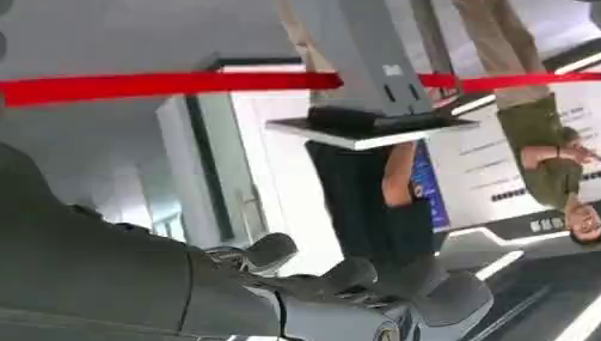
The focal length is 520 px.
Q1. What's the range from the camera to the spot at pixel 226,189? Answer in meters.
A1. 3.46 m

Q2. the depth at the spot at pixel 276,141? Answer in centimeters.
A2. 345 cm

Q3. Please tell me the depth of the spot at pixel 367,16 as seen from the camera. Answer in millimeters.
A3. 1278 mm

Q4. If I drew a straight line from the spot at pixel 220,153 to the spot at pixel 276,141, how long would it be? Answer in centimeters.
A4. 38 cm

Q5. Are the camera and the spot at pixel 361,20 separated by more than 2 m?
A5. No

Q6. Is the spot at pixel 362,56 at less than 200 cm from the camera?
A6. Yes

